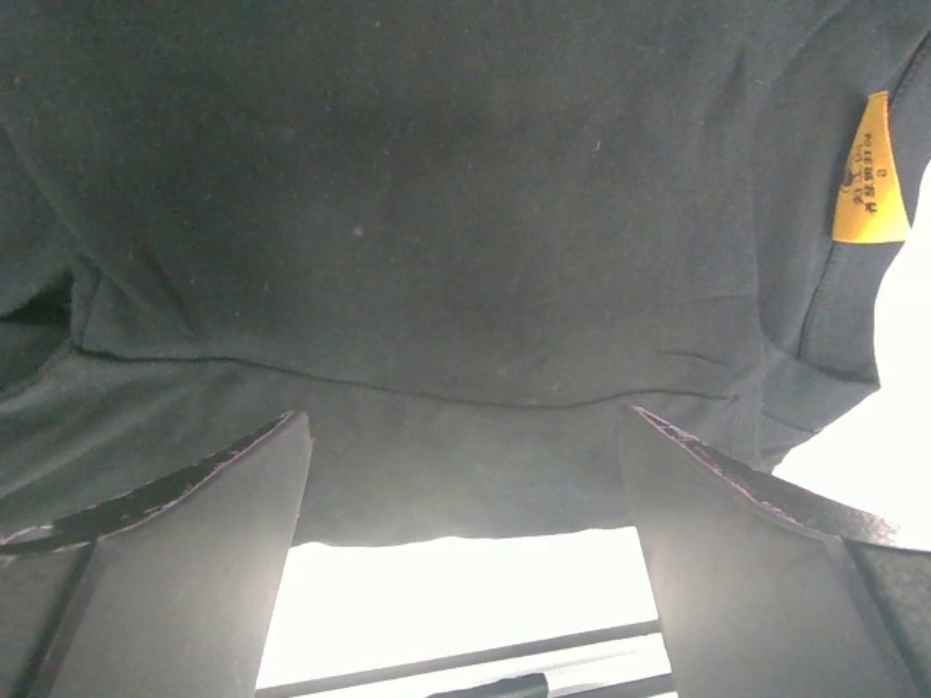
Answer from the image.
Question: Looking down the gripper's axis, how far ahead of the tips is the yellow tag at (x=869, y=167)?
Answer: The yellow tag at (x=869, y=167) is 0.08 m ahead.

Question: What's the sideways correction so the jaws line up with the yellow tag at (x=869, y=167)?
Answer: Just about 0.13 m right.

